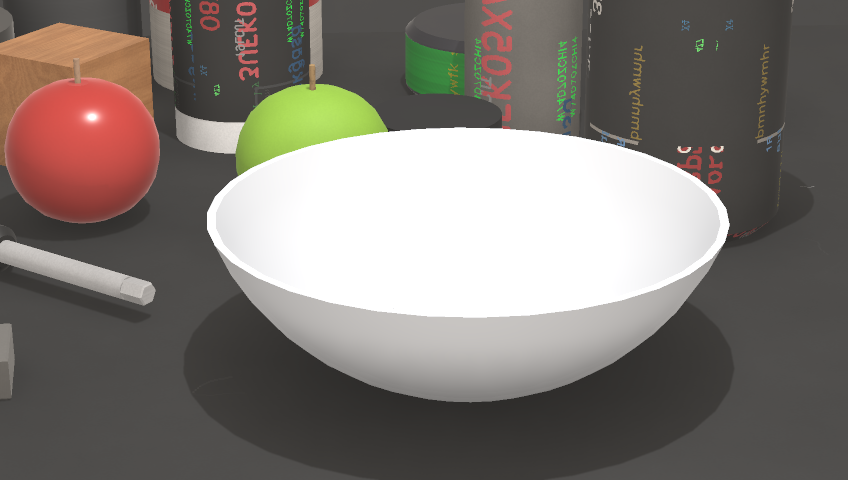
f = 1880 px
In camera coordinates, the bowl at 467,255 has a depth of 28 inches.
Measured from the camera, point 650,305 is 23 inches away.
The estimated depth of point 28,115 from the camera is 30 inches.
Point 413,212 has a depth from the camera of 28 inches.
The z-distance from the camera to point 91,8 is 36 inches.
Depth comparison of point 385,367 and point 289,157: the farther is point 289,157.
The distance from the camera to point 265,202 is 27 inches.
